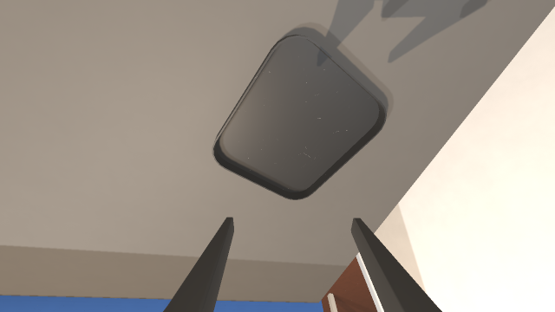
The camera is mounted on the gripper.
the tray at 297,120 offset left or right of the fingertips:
right: 20 mm
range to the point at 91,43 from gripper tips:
310 mm
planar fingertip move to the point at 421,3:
right: 158 mm, up: 162 mm
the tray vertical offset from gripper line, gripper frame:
up: 18 mm
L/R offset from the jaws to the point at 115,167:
left: 285 mm
